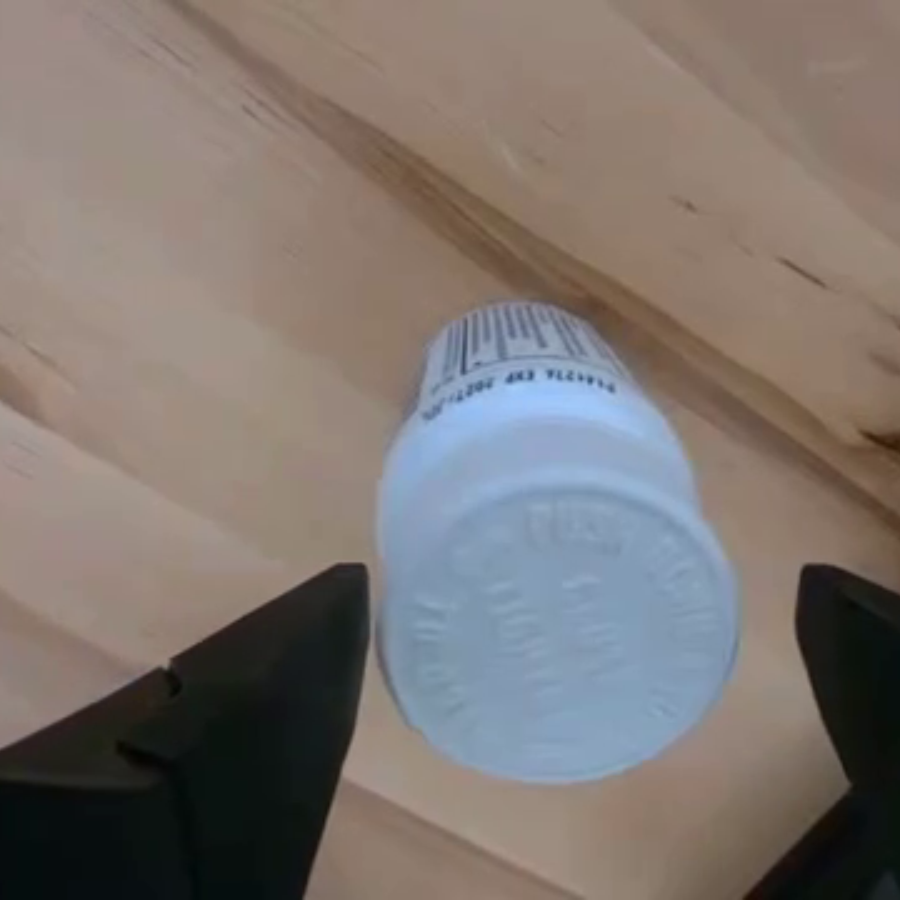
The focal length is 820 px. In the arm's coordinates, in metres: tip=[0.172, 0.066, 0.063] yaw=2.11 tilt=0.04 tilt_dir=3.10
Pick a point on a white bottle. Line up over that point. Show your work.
White bottle: pixel (558, 621)
Spot straight below the gripper: (594, 592)
Error right in the picture ≈ -0.006 m
Error up in the picture ≈ 0.006 m (as if seen from straight overhead; perspective puts the point's pixel below the landing spot)
Picture right, in the arm's axes = (cos(yaw), sin(yaw)) = (cos(2.11), sin(2.11)) = (-0.513, 0.858)
Picture up, in the arm's axes = (-sin(yaw), cos(yaw)) = (-0.858, -0.513)
Move = error right × picture right + error up × picture up = -0.006 × (-0.513, 0.858) + 0.006 × (-0.858, -0.513) = (-0.002, -0.008) m
New position = tip + move = (0.172, 0.066) + (-0.002, -0.008) = (0.170, 0.058) m
Length of the move = √((-0.002)² + (-0.008)²) = 0.008 m
Lined up before moving (within 0.02 m)? 0.008 < 0.02, so yes
